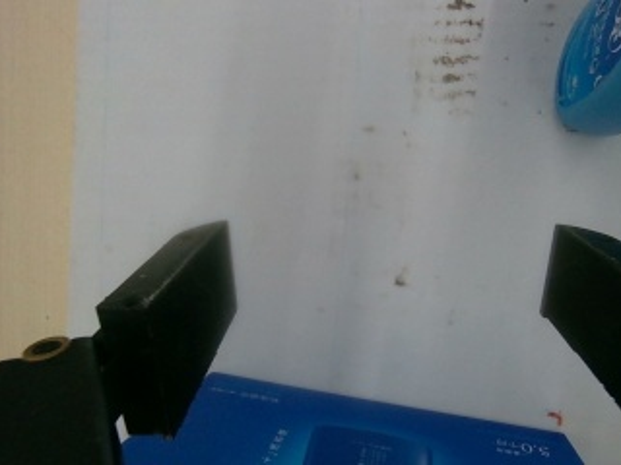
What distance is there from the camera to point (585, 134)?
24.5 centimetres

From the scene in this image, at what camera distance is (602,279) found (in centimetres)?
7.8

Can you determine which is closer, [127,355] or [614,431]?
[127,355]

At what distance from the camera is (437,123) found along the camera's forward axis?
26.4cm

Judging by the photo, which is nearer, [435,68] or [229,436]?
[229,436]

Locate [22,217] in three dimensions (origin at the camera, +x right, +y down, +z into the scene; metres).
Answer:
(-0.229, -0.012, 0.356)

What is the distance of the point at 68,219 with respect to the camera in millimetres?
347

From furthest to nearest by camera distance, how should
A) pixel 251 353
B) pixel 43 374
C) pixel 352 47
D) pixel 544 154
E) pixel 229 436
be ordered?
pixel 251 353
pixel 352 47
pixel 544 154
pixel 229 436
pixel 43 374

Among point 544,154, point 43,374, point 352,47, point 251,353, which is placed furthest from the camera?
point 251,353

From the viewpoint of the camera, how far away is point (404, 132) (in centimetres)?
26.9

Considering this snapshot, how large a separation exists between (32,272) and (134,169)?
0.133m

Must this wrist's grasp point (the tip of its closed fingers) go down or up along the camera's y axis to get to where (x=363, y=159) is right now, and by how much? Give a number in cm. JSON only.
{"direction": "up", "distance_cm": 5.6}

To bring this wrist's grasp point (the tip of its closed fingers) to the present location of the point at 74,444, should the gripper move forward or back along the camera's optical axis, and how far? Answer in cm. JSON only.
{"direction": "back", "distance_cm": 6.1}

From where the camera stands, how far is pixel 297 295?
29.3 centimetres

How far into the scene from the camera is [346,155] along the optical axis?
27.8cm

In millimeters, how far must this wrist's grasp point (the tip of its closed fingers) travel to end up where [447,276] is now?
174

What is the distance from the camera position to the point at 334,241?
28.4 cm

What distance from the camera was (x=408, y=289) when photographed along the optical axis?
0.276 metres

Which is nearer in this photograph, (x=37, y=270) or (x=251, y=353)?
(x=251, y=353)

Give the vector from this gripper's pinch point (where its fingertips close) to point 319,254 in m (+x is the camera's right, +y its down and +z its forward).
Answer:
(-0.013, 0.008, 0.175)

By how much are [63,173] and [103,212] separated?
5.8 cm

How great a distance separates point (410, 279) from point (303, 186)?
9.5 centimetres

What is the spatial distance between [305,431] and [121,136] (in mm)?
236

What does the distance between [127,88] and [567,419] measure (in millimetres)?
376

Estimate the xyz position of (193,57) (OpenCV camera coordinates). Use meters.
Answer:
(-0.080, -0.121, 0.297)

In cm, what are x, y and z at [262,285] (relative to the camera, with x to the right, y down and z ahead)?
(-3.2, 3.7, 29.8)

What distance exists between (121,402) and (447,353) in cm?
23.9
